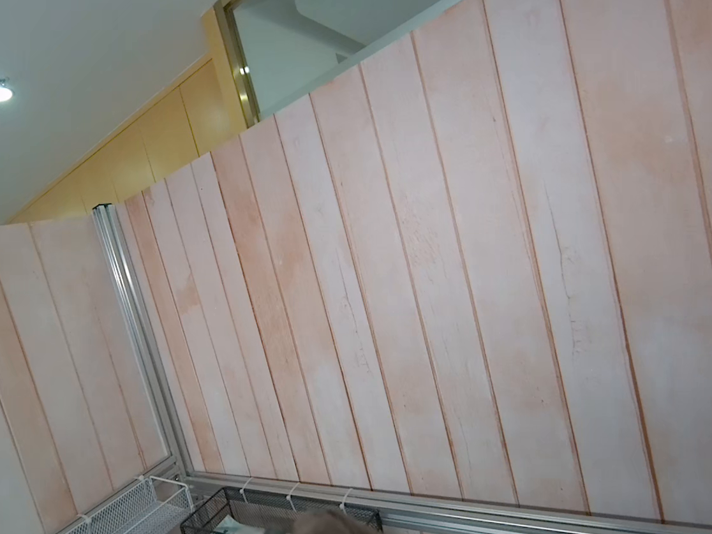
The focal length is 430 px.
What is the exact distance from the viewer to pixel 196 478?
807 millimetres

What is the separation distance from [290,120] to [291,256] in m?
0.184

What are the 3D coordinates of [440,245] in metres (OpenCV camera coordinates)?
(0.099, -0.023, 0.564)

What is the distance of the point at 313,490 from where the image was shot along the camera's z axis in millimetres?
678

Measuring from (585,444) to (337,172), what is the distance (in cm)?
43.4

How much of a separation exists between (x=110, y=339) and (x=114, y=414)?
0.136 meters

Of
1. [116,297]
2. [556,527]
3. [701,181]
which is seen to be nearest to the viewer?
[701,181]

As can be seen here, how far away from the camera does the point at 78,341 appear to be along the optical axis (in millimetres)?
721

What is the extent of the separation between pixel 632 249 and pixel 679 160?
0.082m

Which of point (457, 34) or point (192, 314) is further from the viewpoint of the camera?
point (192, 314)

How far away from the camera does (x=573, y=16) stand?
0.477 meters

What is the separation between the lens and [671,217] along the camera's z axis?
0.469m

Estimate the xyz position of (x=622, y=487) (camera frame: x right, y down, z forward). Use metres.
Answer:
(0.291, 0.234, 0.516)

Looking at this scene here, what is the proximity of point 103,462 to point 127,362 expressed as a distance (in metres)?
0.181

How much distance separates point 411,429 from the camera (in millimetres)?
620

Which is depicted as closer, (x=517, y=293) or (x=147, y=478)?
(x=517, y=293)

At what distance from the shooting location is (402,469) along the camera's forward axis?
2.084 ft

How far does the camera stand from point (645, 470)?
1.656 ft

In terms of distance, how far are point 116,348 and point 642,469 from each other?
0.827 metres

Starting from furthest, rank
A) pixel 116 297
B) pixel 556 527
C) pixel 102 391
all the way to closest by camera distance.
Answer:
pixel 116 297 → pixel 102 391 → pixel 556 527

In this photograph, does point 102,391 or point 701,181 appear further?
point 102,391

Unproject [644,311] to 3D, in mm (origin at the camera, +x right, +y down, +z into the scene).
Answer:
(287, 45, 489)

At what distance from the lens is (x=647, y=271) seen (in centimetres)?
48.3
